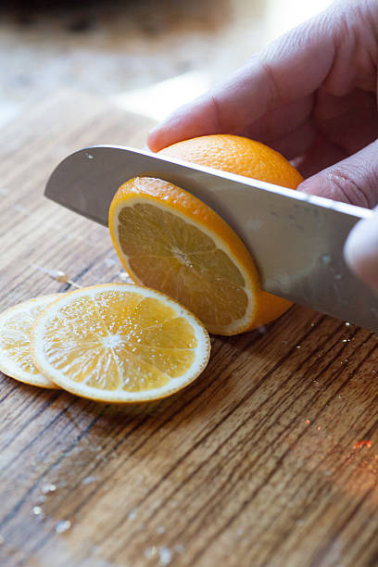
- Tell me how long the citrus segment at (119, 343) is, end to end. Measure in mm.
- 64 mm
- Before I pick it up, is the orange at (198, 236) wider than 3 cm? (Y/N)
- Y
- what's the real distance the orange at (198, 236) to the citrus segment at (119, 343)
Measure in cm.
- 4.8 cm
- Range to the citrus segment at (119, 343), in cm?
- 34.1 cm
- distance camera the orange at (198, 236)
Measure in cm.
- 34.0 cm
